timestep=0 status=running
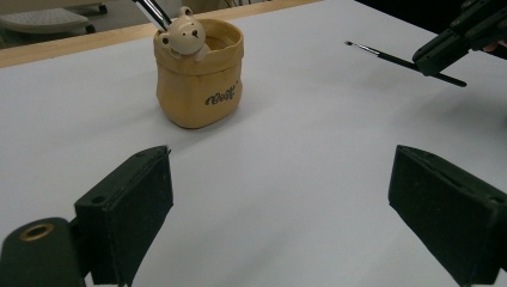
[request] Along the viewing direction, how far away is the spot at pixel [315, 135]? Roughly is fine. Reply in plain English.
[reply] I'd say 26 cm.
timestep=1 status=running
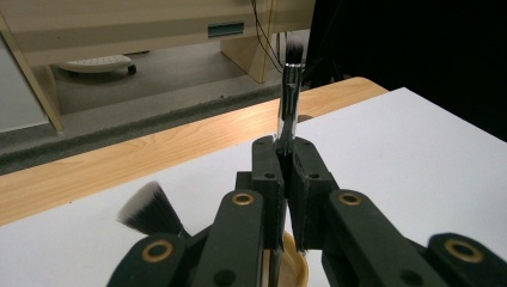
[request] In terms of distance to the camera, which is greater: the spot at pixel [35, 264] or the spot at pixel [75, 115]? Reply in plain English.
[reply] The spot at pixel [75, 115] is the more distant one.
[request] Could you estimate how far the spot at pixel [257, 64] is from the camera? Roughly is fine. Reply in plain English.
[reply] Estimated at 169 cm.
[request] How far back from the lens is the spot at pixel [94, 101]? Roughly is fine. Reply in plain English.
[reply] 143 cm.
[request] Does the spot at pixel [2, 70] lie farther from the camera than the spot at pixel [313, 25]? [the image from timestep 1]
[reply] no
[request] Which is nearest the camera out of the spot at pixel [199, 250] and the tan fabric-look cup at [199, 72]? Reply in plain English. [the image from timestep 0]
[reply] The spot at pixel [199, 250] is closer.
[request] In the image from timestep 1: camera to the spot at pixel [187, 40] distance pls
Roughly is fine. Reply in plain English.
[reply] I'd say 132 cm.
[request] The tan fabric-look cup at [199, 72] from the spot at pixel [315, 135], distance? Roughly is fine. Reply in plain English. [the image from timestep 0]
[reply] Just about 13 cm.
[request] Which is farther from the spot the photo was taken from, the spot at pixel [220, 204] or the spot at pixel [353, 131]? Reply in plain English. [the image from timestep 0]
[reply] The spot at pixel [353, 131], I'd say.
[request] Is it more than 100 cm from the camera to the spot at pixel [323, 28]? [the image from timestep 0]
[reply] no
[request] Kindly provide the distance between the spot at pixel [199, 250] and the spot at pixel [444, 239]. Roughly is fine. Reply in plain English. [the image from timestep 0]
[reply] About 14 cm.
